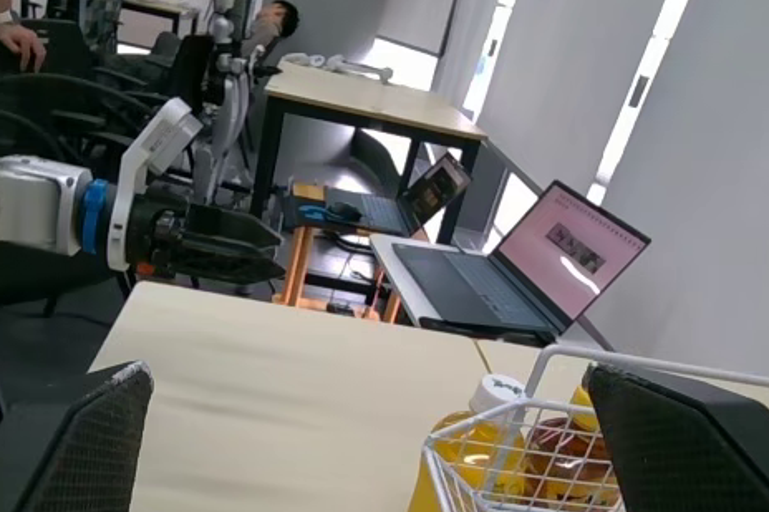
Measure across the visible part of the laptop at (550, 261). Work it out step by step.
True size ≈ 38.2 cm
Edge pixels: (434, 307), (633, 230)
Size in pixels = √((633 − 434)² + (307 − 230)²) = 213 px
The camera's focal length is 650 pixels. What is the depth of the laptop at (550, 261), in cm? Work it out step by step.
Depth = focal length × true size / size in pixels = 650 × 38.2 / 213 = 116.6 cm
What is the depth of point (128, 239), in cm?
45.0
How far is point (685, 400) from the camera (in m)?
0.08
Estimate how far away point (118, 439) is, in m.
0.09
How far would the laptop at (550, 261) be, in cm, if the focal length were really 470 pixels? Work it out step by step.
Depth = focal length × true size / size in pixels = 470 × 38.2 / 213 = 84.3 cm
